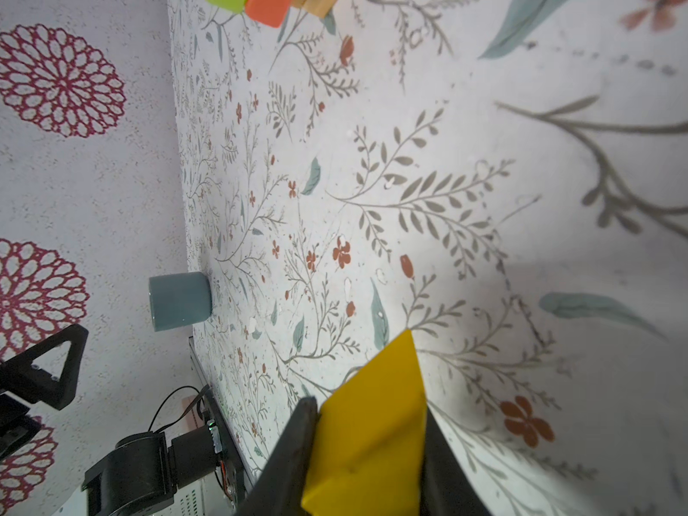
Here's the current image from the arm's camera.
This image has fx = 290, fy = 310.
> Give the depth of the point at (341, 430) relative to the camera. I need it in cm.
7.7 cm
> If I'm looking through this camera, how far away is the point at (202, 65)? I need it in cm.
37.5 cm
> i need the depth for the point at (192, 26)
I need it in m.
0.405 m
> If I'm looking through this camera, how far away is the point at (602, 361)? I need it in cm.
6.9 cm
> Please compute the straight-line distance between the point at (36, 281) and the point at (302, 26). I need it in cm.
68.5 cm
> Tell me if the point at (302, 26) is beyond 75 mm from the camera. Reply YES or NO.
YES
